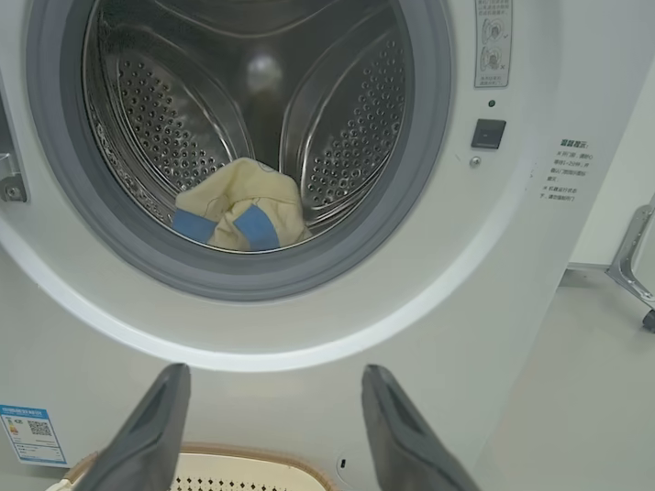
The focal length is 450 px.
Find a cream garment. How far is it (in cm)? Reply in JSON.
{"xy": [239, 213], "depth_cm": 50.5}
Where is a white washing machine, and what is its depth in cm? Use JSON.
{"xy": [6, 96], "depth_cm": 35.8}
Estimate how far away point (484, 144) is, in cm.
35.6
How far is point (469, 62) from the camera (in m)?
0.327
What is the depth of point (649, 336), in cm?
96.4
